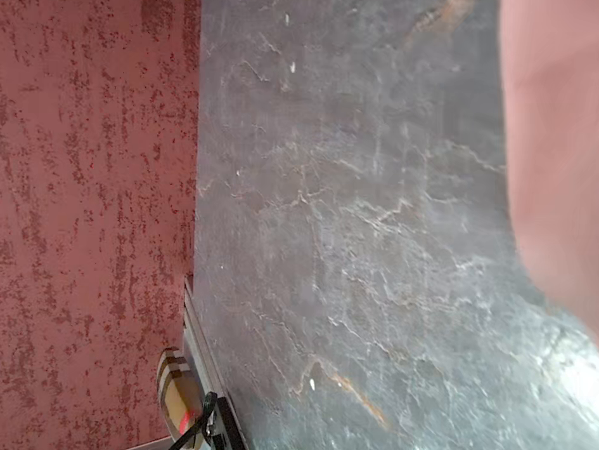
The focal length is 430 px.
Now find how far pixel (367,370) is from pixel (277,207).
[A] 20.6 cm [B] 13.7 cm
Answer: B
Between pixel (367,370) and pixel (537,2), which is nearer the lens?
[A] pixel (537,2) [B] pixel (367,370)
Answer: A
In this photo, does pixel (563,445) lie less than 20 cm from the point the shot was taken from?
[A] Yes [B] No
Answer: A
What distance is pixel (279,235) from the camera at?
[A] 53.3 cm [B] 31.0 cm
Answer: B
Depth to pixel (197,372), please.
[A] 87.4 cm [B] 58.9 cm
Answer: B
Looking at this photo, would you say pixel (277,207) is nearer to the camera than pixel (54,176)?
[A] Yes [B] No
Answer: A
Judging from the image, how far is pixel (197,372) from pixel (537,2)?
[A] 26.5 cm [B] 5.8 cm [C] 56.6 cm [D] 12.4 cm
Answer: C
